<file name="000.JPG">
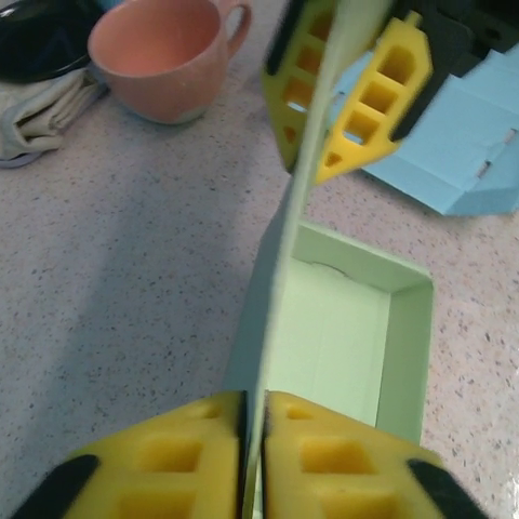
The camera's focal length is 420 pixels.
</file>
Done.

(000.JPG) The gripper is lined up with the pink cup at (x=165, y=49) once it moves eight centimetres left and seven centimetres up.
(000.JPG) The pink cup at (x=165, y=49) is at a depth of forty centimetres.
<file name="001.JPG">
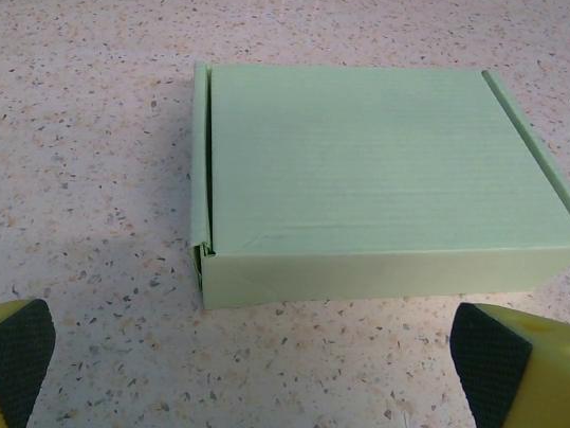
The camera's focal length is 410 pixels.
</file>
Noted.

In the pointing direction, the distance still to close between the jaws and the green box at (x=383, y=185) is seven centimetres.
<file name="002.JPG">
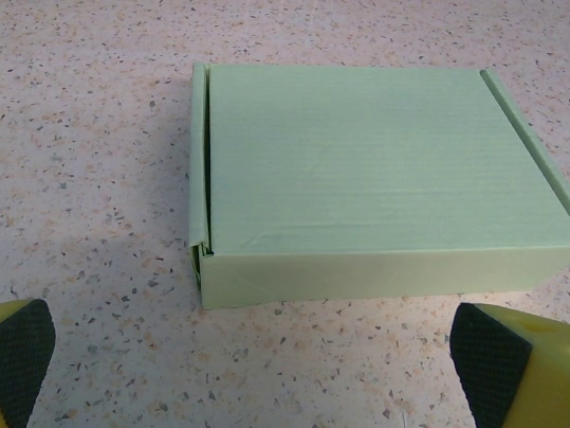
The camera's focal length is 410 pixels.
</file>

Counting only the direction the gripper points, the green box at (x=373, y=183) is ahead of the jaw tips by seven centimetres.
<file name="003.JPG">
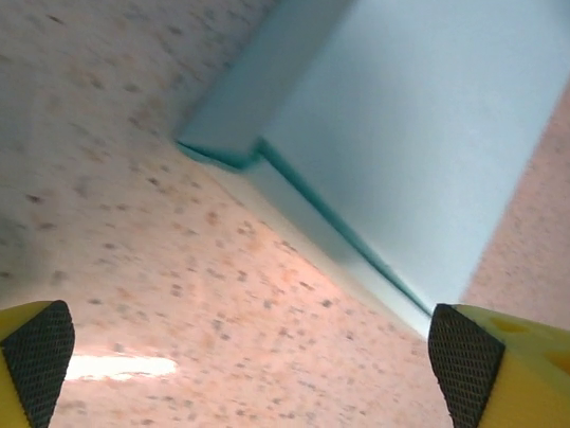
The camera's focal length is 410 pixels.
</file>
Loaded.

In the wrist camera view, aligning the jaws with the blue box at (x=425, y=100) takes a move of five centimetres right and four centimetres up.
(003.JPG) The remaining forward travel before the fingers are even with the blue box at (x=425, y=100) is five centimetres.
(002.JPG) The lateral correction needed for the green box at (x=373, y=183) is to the right.
